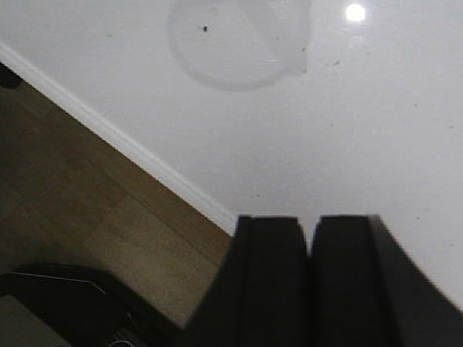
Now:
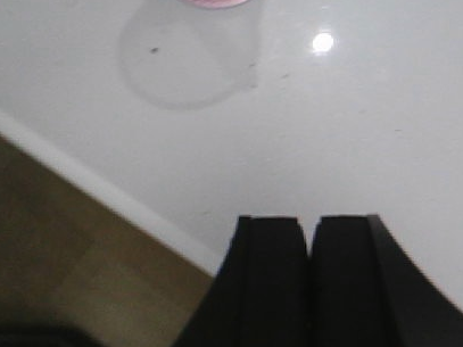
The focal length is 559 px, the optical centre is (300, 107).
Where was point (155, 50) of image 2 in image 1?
[204, 28]
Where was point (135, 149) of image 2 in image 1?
[181, 129]
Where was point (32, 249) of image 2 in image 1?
[68, 195]
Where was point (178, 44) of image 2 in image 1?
[226, 24]
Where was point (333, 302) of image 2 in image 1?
on the gripper
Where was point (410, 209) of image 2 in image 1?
[451, 208]
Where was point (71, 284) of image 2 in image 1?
[104, 231]
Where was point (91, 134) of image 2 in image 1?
[139, 112]
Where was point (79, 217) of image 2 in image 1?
[113, 168]
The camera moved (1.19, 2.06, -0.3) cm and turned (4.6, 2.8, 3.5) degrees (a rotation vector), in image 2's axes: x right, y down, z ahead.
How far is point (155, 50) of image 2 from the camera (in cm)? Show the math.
In image 1: (204, 28)
Lens distortion: small
Without the rotation = (204, 28) rotated by (-4.6, -2.8, -3.5) degrees = (173, 80)
Disparity in y = 80 − 50 = 30 px
Pixels from centre = 80 − 107 = -27 px
Depth = (focal length × move down − pixels from centre × move ahead) / disparity = (559 × 2.06 − (-27) × (-0.3)) / 30 = (1151.54 − 8.1) / 30 = 1143.44 / 30 = 38.1 cm
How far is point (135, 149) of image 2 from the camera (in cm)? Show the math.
In image 1: (181, 129)
Lens distortion: small
Without the rotation = (181, 129) rotated by (-4.6, -2.8, -3.5) degrees = (154, 183)
Disparity in y = 183 − 149 = 34 px
Pixels from centre = 183 − 107 = 76 px
Depth = (focal length × move down − pixels from centre × move ahead) / disparity = (559 × 2.06 − 76 × (-0.3)) / 34 = (1151.54 − (-22.8)) / 34 = 1174.34 / 34 = 34.5 cm
